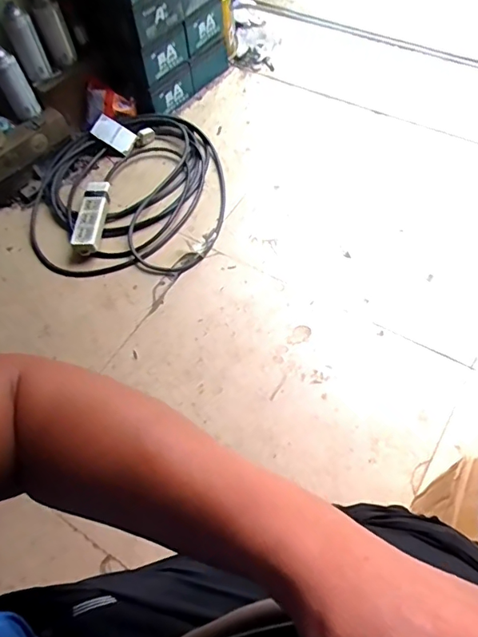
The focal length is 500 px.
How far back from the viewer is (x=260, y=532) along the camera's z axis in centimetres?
22.3

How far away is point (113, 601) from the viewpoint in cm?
41.1

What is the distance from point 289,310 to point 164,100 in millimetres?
772

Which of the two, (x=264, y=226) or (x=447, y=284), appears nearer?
(x=447, y=284)

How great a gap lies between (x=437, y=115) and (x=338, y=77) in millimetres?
333

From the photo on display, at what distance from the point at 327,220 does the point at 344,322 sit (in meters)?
0.290

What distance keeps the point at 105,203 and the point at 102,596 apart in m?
0.906

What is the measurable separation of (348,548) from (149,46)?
139.4 cm

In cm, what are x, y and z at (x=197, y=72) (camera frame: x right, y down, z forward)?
(-12.1, -72.3, 145.7)

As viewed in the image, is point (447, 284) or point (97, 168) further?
point (97, 168)

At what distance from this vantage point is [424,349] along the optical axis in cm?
95.5

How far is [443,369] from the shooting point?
92.8 centimetres

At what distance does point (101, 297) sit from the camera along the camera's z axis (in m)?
1.072

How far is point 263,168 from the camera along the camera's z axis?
4.216 feet

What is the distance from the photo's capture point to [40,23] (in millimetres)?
1410

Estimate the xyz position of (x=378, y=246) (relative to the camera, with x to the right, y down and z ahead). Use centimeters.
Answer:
(30.7, -15.9, 109.6)

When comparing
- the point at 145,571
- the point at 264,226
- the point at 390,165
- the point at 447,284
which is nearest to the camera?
the point at 145,571

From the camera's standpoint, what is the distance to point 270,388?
92.2 cm

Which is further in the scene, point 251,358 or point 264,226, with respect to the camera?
point 264,226

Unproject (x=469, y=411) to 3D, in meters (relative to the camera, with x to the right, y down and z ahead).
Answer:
(0.407, 0.164, 0.878)

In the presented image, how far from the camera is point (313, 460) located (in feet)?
2.757

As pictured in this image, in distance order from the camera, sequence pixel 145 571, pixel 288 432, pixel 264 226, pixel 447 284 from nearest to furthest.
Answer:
pixel 145 571 < pixel 288 432 < pixel 447 284 < pixel 264 226

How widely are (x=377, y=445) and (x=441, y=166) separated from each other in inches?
30.13
